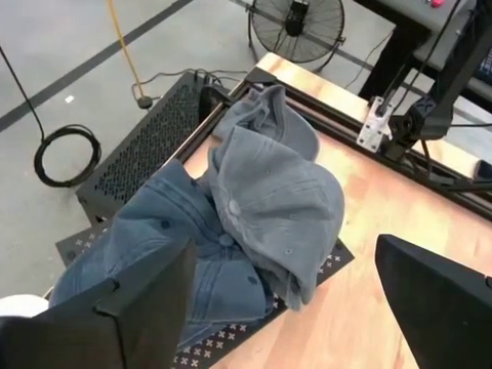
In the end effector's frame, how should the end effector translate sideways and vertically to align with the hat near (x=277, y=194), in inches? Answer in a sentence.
You'd move 0.6 inches to the right and 2.8 inches down.
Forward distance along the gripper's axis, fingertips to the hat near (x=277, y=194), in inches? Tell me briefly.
9.2 inches in the pointing direction.
